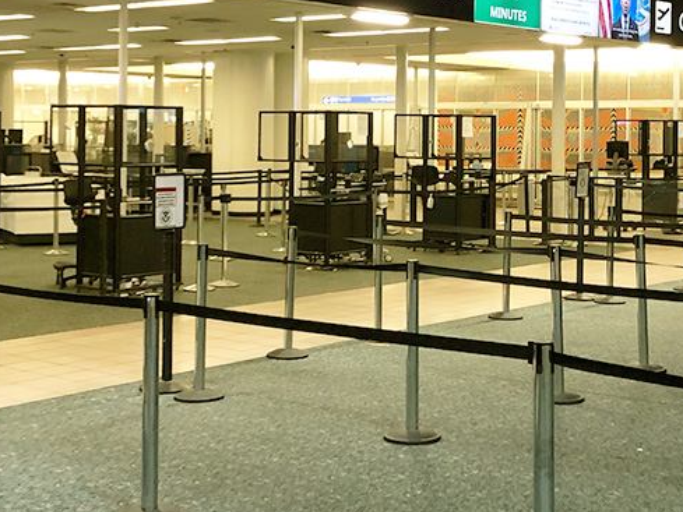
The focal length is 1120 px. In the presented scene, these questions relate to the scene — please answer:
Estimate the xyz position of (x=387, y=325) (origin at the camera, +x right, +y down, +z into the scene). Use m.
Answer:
(0.41, 0.60, 9.93)

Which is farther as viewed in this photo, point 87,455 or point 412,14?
point 412,14

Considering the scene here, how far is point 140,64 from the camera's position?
1080 inches

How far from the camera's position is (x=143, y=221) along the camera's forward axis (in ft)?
39.7

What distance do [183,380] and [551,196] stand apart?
1047 centimetres

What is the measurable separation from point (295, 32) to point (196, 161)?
3360 mm

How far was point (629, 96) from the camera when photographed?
22.6 meters

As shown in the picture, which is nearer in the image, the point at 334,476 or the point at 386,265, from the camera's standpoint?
the point at 334,476

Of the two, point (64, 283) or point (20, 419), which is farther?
point (64, 283)

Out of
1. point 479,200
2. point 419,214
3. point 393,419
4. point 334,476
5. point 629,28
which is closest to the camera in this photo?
point 334,476

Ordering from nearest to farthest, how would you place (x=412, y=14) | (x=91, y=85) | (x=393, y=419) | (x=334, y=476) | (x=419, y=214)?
(x=334, y=476), (x=393, y=419), (x=412, y=14), (x=419, y=214), (x=91, y=85)

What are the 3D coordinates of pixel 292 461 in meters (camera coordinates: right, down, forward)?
(-0.24, 1.03, 5.90)

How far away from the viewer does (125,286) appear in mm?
12149

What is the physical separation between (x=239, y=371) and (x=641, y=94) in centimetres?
1638

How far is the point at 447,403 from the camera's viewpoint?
7127 millimetres

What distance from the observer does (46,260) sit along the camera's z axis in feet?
49.9

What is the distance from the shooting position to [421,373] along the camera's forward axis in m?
8.02

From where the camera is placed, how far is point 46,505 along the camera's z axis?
17.2ft

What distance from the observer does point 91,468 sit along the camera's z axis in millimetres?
5812

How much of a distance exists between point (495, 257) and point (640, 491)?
10.4 m

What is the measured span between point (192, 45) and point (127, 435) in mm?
15772

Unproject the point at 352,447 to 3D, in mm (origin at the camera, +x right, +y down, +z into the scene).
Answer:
(67, 1007, 6141)

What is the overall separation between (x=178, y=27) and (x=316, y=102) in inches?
377
